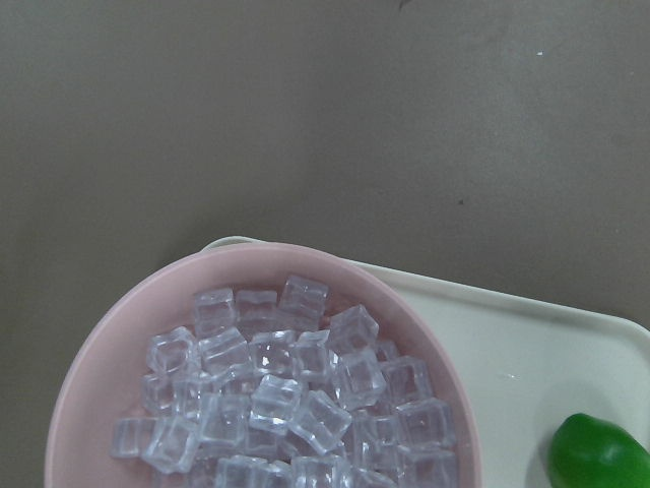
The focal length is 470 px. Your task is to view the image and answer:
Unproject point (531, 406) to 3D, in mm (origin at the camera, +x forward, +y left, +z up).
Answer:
(289, -126, -101)

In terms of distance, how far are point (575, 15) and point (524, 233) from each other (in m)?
0.17

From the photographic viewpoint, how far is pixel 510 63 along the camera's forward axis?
334 mm

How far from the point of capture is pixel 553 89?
12.86 inches

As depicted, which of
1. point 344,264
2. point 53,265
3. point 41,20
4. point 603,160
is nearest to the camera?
point 344,264

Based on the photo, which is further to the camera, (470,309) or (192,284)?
(470,309)

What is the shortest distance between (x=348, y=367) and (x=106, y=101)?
28.4 cm

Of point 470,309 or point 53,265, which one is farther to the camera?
point 53,265

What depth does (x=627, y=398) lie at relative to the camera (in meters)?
0.28

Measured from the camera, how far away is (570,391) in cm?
28.7

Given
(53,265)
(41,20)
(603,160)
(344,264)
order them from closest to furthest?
1. (344,264)
2. (603,160)
3. (53,265)
4. (41,20)

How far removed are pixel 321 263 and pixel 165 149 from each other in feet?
0.62

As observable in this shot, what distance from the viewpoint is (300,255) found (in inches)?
9.09

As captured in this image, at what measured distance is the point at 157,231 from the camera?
1.127 ft

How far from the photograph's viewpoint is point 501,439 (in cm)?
28.8

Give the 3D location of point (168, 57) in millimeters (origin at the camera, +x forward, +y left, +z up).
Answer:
(370, 125, 146)

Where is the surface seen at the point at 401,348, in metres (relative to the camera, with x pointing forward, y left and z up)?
(0.248, -0.040, -0.056)

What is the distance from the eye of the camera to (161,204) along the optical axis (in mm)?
347

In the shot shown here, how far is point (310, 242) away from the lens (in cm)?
32.9

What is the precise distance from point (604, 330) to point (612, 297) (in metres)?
0.02

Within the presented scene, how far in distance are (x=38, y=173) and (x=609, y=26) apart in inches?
17.22

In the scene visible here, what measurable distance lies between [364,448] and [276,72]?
267mm
